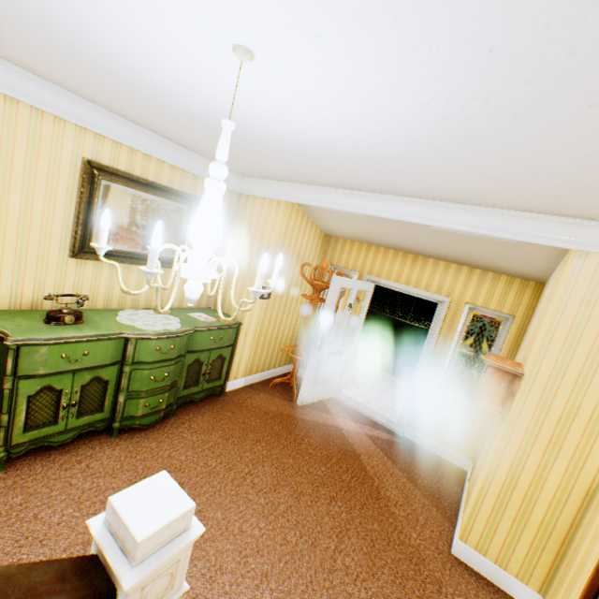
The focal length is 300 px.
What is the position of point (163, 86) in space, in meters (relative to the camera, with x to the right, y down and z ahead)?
(-0.89, -1.40, 1.96)

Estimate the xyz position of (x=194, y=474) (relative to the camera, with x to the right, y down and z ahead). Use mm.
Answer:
(-1051, 1751, 2988)

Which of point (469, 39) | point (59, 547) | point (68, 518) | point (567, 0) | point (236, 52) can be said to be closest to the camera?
point (567, 0)

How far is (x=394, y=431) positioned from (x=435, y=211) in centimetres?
355

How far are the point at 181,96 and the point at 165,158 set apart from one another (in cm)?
164

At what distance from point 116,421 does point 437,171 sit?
12.3 ft

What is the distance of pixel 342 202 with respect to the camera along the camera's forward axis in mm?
3549

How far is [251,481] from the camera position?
3098 millimetres

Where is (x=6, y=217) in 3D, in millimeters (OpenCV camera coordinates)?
(-2570, -717, 2623)

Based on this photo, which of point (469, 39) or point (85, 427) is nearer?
point (469, 39)

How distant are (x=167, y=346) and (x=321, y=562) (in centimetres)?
244

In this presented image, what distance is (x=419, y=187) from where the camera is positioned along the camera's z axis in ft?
8.61

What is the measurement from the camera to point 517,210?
8.25 feet

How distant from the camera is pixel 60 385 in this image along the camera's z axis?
2643 millimetres

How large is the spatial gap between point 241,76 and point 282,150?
3.51ft

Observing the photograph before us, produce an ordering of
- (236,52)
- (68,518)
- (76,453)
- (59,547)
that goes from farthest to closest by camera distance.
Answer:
(76,453)
(68,518)
(59,547)
(236,52)

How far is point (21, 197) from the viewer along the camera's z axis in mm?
2664

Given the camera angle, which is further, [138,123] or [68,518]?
[138,123]

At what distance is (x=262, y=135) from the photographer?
2.38 metres

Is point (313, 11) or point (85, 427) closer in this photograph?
point (313, 11)

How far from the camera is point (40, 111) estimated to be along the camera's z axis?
2.59 metres

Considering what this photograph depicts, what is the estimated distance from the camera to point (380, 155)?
7.02ft

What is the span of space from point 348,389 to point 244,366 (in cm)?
227
